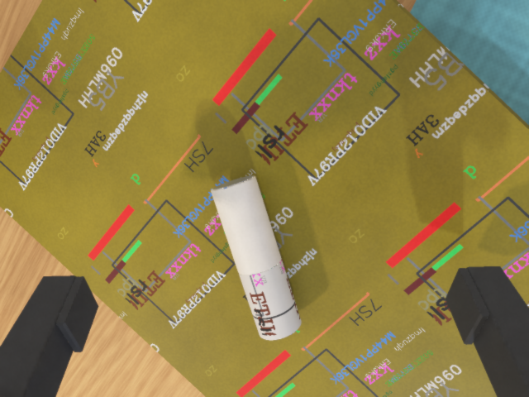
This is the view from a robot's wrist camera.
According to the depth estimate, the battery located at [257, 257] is five inches from the camera.
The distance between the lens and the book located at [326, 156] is five inches.
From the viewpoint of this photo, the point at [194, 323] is six inches away.
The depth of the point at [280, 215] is five inches.
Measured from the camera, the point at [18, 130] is six inches away.
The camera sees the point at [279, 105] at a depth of five inches.
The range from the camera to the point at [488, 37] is five inches.
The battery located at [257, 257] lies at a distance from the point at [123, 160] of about two inches.
